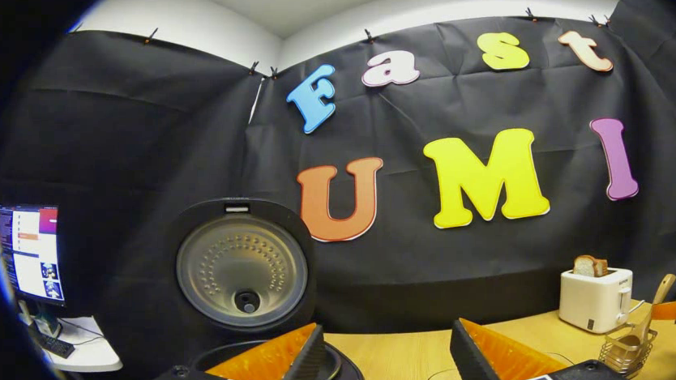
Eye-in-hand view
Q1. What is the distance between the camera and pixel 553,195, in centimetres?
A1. 48.5 centimetres

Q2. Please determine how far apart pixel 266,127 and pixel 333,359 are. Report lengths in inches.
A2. 39.8 inches

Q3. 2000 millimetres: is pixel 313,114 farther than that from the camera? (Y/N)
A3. N

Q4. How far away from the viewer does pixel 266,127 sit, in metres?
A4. 1.053 metres

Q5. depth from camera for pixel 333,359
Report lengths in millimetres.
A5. 250 millimetres

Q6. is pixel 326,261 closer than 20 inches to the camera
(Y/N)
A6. N

